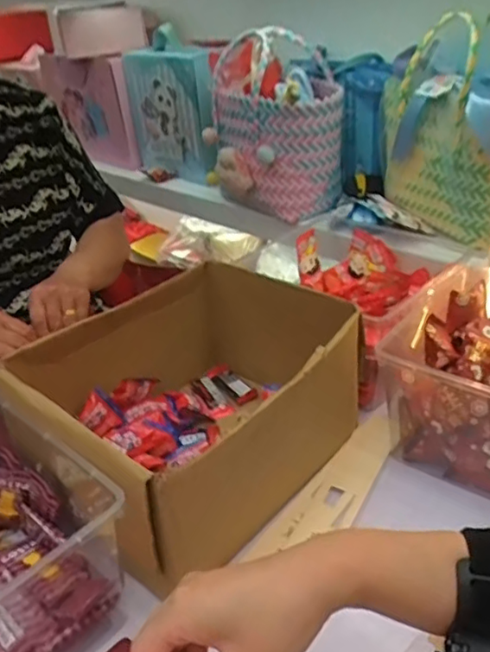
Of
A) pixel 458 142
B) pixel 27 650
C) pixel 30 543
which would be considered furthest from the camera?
pixel 458 142

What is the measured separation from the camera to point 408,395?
25.33 inches

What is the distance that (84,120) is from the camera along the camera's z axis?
4.977 ft

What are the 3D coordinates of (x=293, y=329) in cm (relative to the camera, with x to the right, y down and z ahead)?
(5.8, 0.4, 72.6)

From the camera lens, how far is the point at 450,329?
73.2cm

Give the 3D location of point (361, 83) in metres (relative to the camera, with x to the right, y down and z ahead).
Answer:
(0.199, -0.414, 1.038)

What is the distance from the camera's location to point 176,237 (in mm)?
1432

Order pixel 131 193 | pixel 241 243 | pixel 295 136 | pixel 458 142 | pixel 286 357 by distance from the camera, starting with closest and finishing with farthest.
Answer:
1. pixel 286 357
2. pixel 458 142
3. pixel 295 136
4. pixel 241 243
5. pixel 131 193

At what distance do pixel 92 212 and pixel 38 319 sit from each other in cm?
31.6

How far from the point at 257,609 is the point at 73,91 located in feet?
4.824

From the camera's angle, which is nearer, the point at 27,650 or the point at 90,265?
the point at 27,650

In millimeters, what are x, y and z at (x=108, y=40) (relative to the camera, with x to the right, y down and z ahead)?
(-306, -640, 1360)

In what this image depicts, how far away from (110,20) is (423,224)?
34.76 inches

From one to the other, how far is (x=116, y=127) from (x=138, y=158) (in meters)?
0.085

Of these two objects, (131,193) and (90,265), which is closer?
(90,265)

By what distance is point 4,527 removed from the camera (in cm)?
61.9

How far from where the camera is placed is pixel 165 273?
1471 millimetres

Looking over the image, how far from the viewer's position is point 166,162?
1371 mm

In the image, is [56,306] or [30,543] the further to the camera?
[56,306]

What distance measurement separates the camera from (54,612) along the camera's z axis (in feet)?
1.709

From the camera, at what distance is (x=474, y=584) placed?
0.317 m

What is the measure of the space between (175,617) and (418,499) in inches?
14.90

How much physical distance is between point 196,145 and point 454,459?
34.20 inches
